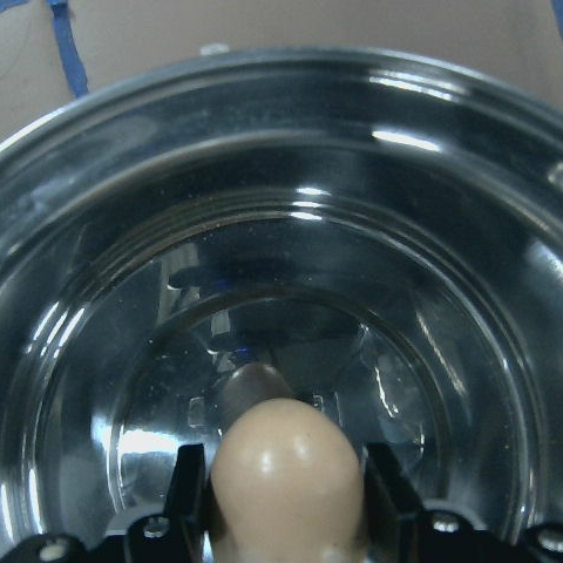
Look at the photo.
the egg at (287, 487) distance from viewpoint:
13.2 centimeters
